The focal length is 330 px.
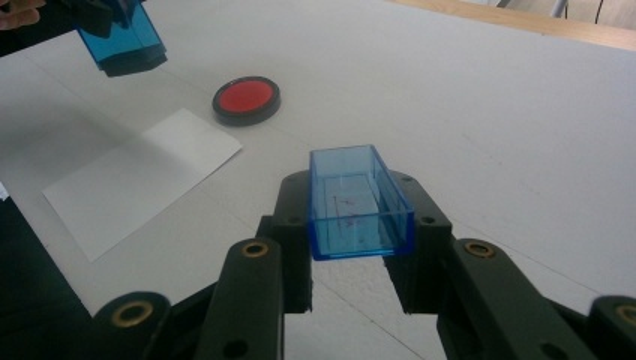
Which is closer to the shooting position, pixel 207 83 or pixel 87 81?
pixel 207 83

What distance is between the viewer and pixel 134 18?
221mm

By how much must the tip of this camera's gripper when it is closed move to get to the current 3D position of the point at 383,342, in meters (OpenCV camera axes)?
(0.028, 0.084, 0.068)

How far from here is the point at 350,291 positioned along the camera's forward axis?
20.1 centimetres

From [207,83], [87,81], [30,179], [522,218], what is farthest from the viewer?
[87,81]

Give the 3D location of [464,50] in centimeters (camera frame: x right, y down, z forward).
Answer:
(16.7, -14.7, 36.9)

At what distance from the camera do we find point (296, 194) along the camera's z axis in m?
0.094

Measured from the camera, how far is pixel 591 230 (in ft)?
0.693

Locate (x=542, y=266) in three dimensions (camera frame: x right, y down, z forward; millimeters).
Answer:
(139, 54, 199)

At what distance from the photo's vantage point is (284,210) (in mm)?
85

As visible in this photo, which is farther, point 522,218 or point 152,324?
point 522,218

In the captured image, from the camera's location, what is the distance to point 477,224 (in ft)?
0.731

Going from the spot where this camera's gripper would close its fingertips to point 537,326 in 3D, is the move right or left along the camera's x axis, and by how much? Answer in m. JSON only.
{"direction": "right", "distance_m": 0.026}

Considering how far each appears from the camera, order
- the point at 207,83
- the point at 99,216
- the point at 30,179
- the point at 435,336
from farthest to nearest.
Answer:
the point at 207,83 → the point at 30,179 → the point at 99,216 → the point at 435,336

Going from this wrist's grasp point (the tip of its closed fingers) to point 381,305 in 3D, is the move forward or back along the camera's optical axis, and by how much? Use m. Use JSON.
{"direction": "forward", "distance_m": 0.081}

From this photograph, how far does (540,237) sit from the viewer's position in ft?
0.694

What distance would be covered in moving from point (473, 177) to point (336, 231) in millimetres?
205

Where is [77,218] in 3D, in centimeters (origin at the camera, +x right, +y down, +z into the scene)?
(-19.4, 3.2, 26.2)

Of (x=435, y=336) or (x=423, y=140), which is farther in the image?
(x=423, y=140)

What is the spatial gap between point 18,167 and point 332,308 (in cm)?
32.9

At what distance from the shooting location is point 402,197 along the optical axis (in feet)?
0.276

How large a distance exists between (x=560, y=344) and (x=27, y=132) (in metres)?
0.462

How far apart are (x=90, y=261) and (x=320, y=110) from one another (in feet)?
0.749

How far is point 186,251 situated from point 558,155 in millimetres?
294

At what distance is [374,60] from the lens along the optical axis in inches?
14.71

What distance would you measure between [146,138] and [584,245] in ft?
1.201

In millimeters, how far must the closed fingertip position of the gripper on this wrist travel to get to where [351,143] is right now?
181
